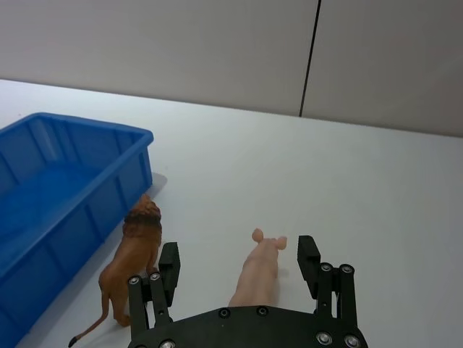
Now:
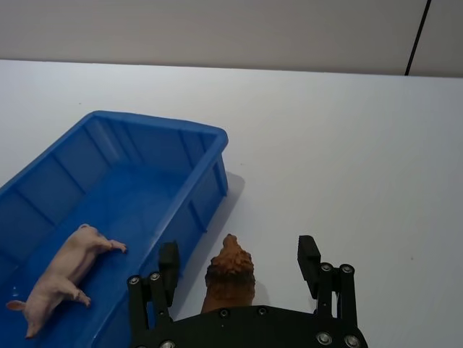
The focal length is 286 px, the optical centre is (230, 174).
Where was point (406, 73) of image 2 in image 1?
[300, 114]
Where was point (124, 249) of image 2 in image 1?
hidden
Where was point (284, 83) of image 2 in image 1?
[209, 113]
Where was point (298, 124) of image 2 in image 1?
[216, 141]
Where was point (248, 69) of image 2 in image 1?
[181, 101]
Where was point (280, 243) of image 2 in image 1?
[189, 220]
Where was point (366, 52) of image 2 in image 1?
[271, 95]
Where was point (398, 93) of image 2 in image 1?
[293, 125]
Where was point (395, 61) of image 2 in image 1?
[292, 104]
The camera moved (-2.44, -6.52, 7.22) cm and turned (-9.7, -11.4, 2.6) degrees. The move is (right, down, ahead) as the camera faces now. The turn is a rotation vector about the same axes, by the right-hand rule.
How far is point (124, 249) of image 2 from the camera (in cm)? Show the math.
Match in image 1: hidden, so can't triangulate
Estimated depth: about 27.0 cm
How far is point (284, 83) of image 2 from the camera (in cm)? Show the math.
Match in image 1: (209, 113)
Lens distortion: small
Corrected for the turn = (209, 113) rotated by (9.7, 11.4, -2.6) degrees = (263, 59)
Shift in y = 59 - 83 = -24 px
Pixels from centre = 59 - 174 = -115 px
Depth = (focal length * move down - pixels from centre * move ahead) / shift = (286 * (-6.52) - (-115) * 7.22) / (-24) = (-1864.72 - (-830.3)) / (-24) = -1034.42 / (-24) = 43.1 cm
